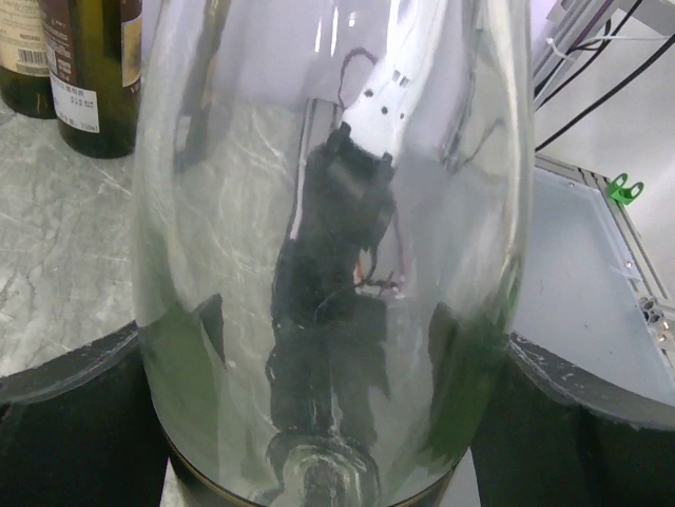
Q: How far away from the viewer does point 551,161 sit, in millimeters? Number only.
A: 791
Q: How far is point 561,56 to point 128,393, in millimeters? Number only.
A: 642
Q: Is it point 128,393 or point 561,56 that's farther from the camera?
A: point 561,56
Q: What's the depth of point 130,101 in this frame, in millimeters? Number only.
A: 428
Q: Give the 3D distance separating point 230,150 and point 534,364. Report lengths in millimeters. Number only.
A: 73
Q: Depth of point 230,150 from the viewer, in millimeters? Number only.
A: 73
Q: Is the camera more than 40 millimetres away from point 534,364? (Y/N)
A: Y
